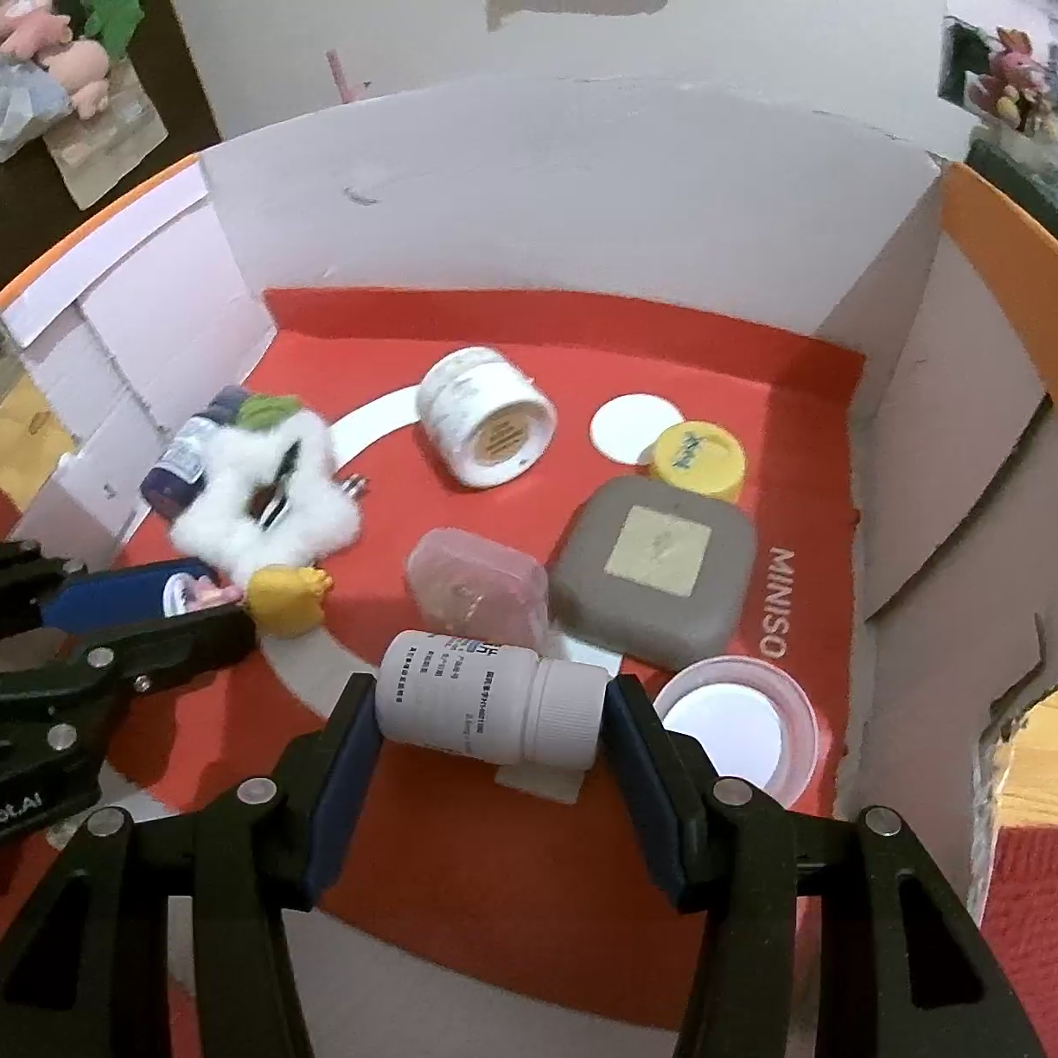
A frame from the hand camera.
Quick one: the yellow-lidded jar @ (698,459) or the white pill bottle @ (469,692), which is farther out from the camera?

the yellow-lidded jar

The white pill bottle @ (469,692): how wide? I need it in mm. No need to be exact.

roughly 25 millimetres

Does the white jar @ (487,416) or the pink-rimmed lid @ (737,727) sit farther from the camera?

the white jar

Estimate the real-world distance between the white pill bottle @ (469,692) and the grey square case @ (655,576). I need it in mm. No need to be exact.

roughly 53 millimetres

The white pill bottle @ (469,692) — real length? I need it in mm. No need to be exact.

roughly 47 millimetres

